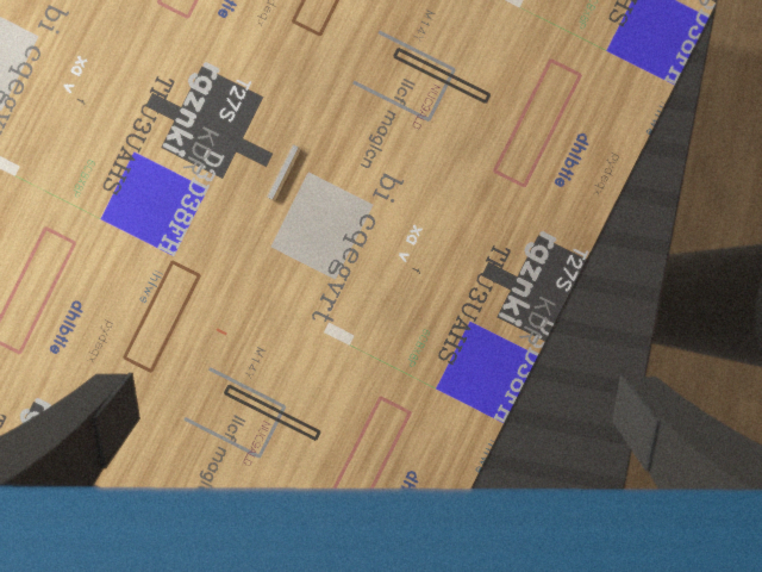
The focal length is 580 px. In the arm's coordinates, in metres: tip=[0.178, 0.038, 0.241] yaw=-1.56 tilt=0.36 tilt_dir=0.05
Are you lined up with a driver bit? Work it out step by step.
Driver bit: pixel (283, 173)
Where the gripper would land: (382, 334)
Offset right in the picture: about -0.051 m
Offset up in the picture: about 0.083 m
Picture right, in the arm's axes = (cos(yaw), sin(yaw)) = (cos(-1.56), sin(-1.56)) = (0.011, -1.000)
Picture up, in the arm's axes = (-sin(yaw), cos(yaw)) = (1.000, 0.011)
Move = offset right * picture right + offset up * picture up = -0.051 * (0.011, -1.000) + 0.083 * (1.000, 0.011) = (0.082, 0.052) m
Target = tip + move = (0.178, 0.038) + (0.082, 0.052) = (0.260, 0.090) m
Length of the move = sqrt(0.082^2 + 0.052^2) = 0.097 m
Lined up (within 0.02 m)? 0.097 >= 0.02, so no
